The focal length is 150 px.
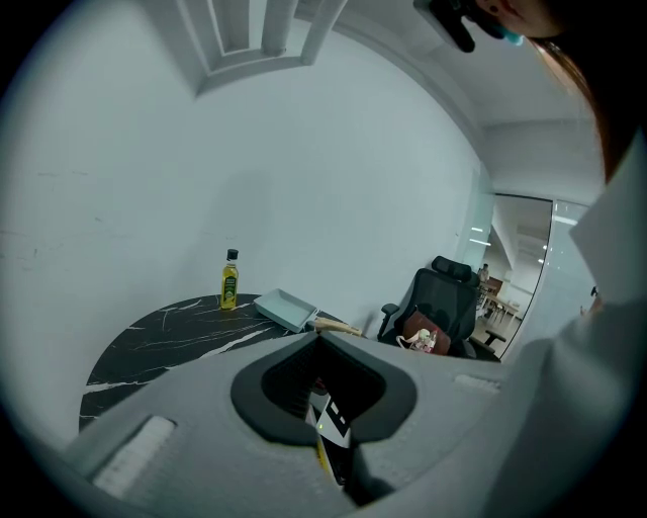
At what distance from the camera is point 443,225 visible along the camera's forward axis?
1.198m

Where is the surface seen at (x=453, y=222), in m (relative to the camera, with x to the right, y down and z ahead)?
(1.349, -0.354, 1.250)

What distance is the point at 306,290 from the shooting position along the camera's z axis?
0.931 metres

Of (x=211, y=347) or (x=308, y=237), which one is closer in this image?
(x=211, y=347)

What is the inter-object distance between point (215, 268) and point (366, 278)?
949 mm

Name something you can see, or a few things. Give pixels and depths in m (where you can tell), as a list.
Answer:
- round table (152, 340)
- wooden handle (337, 327): 0.485 m
- black cap (234, 255): 0.449 m
- black office chair (441, 303): 1.046 m

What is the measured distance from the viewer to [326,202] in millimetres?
815

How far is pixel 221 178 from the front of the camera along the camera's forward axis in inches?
24.46

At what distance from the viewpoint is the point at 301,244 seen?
0.839m

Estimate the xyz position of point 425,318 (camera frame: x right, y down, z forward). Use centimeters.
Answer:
(80.8, 47.7, 100.5)

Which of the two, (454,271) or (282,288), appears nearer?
(282,288)

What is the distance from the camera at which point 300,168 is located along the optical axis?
72.3cm

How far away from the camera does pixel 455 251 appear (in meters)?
1.401

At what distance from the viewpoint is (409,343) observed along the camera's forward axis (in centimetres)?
90.2

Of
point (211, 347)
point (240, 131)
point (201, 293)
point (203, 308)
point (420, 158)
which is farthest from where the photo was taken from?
point (420, 158)

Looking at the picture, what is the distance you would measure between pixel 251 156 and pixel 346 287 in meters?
0.953

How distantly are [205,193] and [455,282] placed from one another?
1853 millimetres

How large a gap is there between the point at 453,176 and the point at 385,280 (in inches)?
48.70
